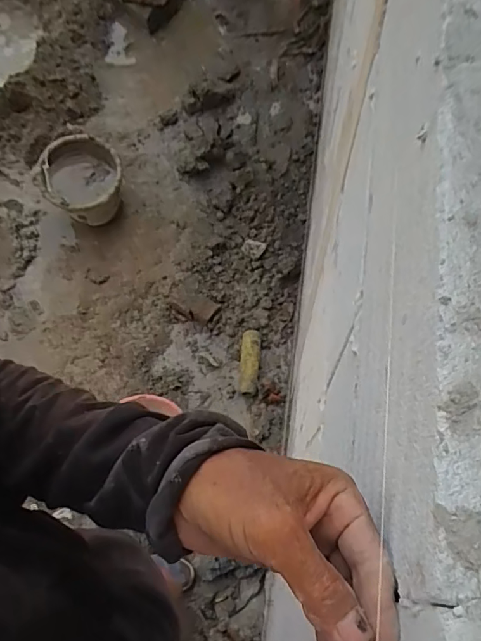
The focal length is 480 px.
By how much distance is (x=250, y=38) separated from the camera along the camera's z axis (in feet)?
8.113

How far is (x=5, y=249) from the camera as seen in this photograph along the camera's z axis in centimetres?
188.3

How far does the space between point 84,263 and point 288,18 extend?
1.496 meters

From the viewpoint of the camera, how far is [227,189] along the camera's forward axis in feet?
6.541

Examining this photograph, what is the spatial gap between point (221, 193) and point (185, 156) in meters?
0.221

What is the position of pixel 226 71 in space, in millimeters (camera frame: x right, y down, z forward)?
(-52, -984, 2297)

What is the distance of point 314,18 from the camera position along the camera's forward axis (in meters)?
2.480

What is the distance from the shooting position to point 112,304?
1735 millimetres

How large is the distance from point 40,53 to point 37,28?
0.203 m

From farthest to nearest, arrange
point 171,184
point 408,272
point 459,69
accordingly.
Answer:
point 171,184 → point 408,272 → point 459,69

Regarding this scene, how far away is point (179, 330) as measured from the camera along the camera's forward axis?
5.683 ft

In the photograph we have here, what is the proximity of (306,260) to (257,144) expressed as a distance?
0.664m

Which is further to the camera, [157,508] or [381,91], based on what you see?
[381,91]

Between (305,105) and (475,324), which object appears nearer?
(475,324)

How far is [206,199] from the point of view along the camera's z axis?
1.963 metres

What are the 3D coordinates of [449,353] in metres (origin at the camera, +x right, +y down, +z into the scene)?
(0.095, 0.018, 0.219)

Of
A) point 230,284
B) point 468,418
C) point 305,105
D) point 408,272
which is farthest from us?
point 305,105

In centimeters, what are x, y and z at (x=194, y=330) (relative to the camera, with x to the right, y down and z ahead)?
(-15.9, 5.9, 172.9)

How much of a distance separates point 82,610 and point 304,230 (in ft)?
5.445

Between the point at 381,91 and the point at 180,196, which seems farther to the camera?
the point at 180,196

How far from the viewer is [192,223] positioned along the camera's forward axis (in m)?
1.923

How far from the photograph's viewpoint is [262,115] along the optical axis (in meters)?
2.198

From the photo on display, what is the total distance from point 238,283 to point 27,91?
1.100 meters
